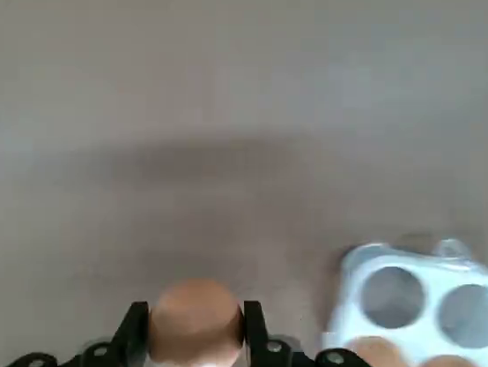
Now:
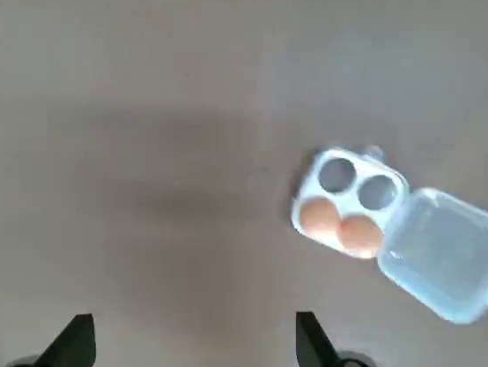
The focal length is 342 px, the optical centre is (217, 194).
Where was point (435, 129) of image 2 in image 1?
out of view
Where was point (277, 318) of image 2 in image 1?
out of view
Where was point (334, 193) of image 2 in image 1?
[395, 327]
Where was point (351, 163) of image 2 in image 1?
[414, 274]
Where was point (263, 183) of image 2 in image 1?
[272, 315]
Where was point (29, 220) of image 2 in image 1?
out of view
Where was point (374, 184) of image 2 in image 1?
[460, 297]
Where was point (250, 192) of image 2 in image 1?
hidden
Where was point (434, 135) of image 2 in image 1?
out of view
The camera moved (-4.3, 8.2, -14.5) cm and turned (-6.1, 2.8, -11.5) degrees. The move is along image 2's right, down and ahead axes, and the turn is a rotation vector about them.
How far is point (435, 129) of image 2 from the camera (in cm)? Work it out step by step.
Same point in image 1: out of view, so can't triangulate
Depth by eye ≈ 36.9 cm
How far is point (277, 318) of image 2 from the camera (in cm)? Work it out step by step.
Same point in image 1: out of view, so can't triangulate
Depth by eye ≈ 45.1 cm
